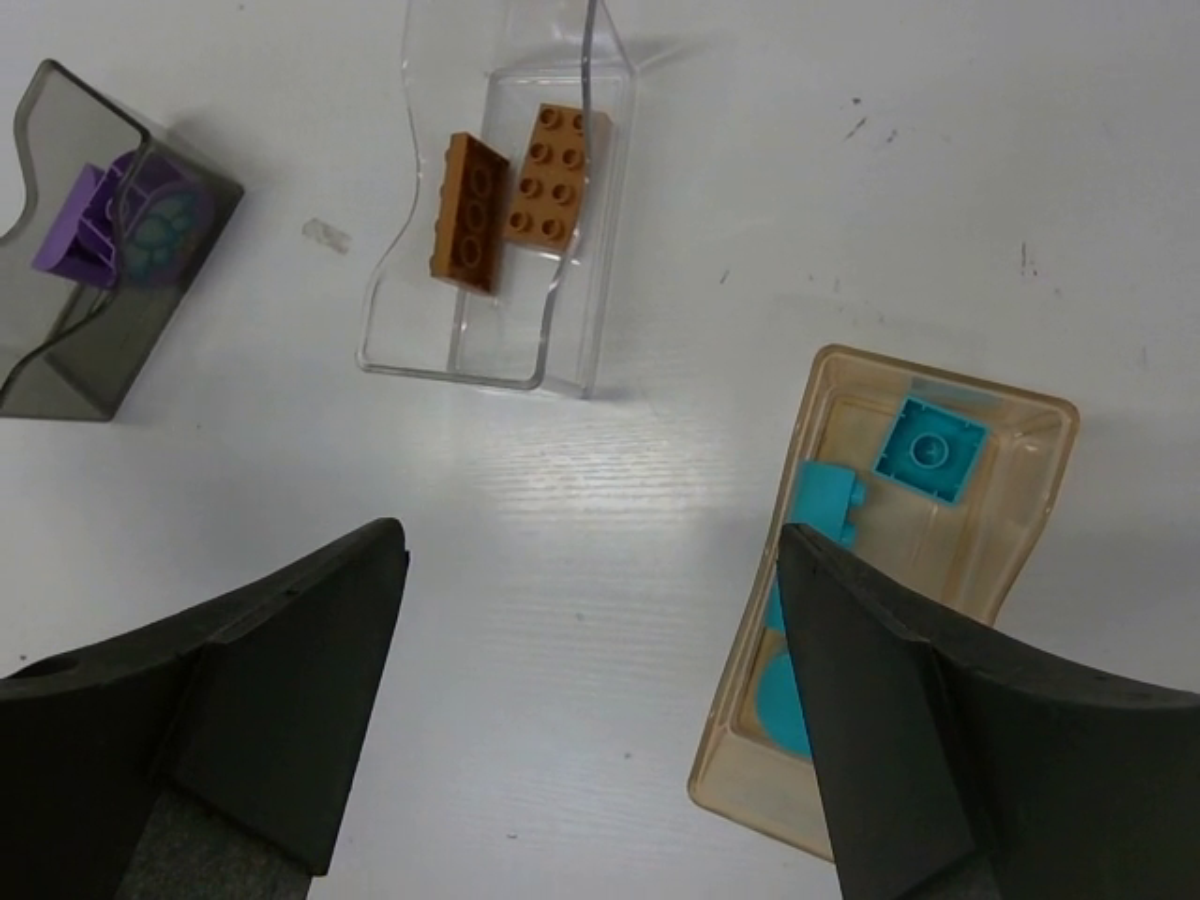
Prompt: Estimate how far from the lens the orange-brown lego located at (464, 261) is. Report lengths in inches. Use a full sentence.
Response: Looking through the camera, the orange-brown lego located at (464, 261) is about 12.7 inches away.

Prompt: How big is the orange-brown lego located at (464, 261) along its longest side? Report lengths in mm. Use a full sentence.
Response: The estimate for the length of the orange-brown lego located at (464, 261) is 64 millimetres.

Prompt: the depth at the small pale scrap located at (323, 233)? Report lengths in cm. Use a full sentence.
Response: The camera is separated from the small pale scrap located at (323, 233) by 37.2 centimetres.

